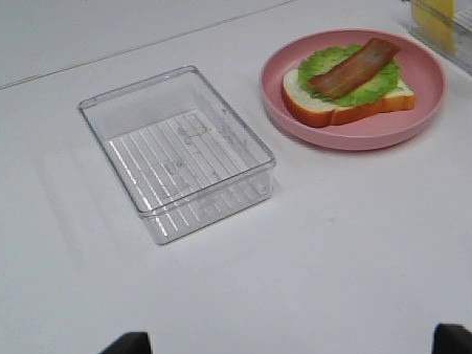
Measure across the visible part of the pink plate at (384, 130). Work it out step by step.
True span ≈ 20.4 cm
Edges: (262, 90), (445, 90)
Span in pixels = 445 - 262 = 183 px
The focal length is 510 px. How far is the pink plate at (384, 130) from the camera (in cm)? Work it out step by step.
Depth = focal length × true span / span in pixels = 510 × 20.4 / 183 = 56.9 cm
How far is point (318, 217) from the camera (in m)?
0.488
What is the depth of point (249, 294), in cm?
43.2
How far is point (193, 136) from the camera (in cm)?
57.1
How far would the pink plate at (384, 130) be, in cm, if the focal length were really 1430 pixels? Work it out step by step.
Depth = focal length × true span / span in pixels = 1430 × 20.4 / 183 = 159.4 cm
